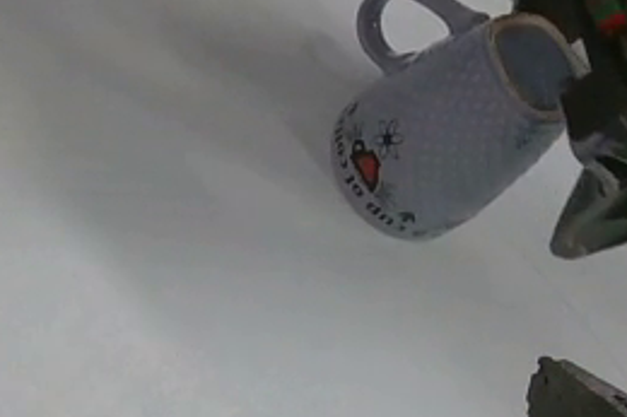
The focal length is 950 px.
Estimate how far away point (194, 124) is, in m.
0.361
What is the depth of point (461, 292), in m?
0.396
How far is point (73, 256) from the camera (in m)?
0.321
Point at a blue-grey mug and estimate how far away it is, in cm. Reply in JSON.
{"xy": [464, 114], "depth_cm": 33.6}
